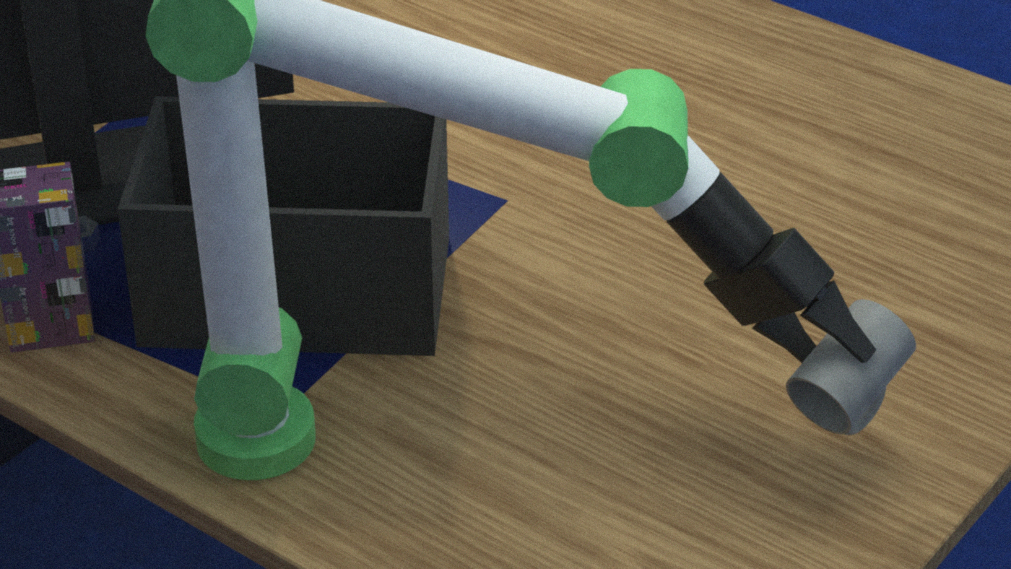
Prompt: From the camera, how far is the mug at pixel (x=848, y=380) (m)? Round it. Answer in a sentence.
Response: The mug at pixel (x=848, y=380) has a depth from the camera of 1.9 m.

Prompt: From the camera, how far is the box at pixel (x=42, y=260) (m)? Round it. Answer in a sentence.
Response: The box at pixel (x=42, y=260) has a depth from the camera of 2.1 m.

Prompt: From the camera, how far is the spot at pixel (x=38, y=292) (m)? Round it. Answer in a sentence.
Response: The spot at pixel (x=38, y=292) has a depth from the camera of 2.1 m.

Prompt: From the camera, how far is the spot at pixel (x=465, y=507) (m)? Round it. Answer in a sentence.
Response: The spot at pixel (x=465, y=507) has a depth from the camera of 2.0 m.

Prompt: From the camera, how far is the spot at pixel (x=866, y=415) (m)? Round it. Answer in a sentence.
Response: The spot at pixel (x=866, y=415) has a depth from the camera of 2.0 m.

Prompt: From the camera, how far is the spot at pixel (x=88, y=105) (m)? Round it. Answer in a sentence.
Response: The spot at pixel (x=88, y=105) has a depth from the camera of 2.3 m.

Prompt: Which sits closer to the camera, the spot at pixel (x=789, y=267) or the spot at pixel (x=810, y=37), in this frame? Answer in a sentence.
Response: Out of the spot at pixel (x=789, y=267) and the spot at pixel (x=810, y=37), closest to the camera is the spot at pixel (x=789, y=267).

